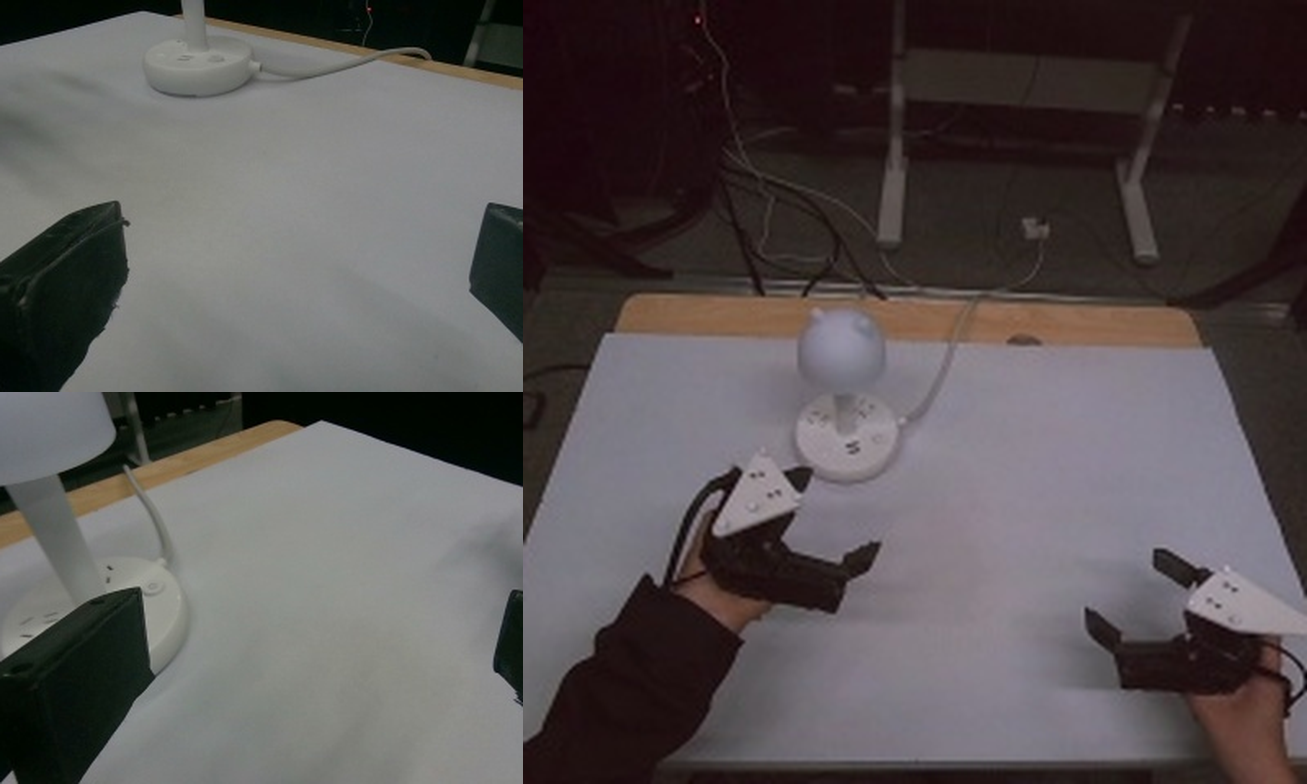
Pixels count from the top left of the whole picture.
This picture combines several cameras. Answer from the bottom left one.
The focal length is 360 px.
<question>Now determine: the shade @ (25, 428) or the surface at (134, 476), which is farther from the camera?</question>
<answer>the surface at (134, 476)</answer>
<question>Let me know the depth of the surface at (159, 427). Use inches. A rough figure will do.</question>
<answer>roughly 89 inches</answer>
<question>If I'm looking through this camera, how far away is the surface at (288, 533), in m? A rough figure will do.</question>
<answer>roughly 0.37 metres</answer>
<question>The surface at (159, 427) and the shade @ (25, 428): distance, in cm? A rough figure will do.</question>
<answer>roughly 237 centimetres</answer>
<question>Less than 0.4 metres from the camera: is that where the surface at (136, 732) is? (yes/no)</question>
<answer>yes</answer>
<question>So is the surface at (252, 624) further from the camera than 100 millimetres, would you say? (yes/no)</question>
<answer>yes</answer>
